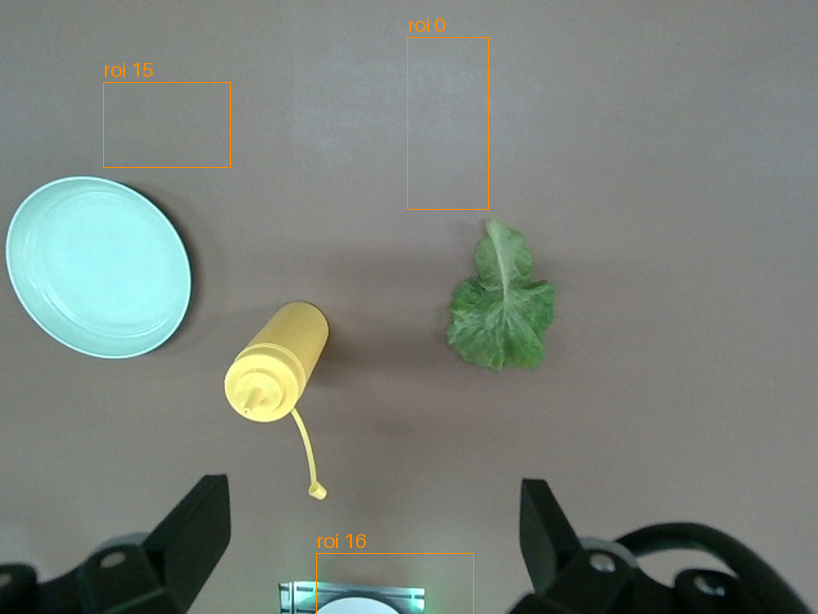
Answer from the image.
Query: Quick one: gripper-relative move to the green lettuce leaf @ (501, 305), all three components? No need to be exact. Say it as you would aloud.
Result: Right: one hundred eleven millimetres / up: twenty-one millimetres / forward: three hundred seventy-four millimetres
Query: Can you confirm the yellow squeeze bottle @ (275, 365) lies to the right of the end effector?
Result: No
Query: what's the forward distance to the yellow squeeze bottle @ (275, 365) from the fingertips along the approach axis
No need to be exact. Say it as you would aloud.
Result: Two hundred thirty-eight millimetres
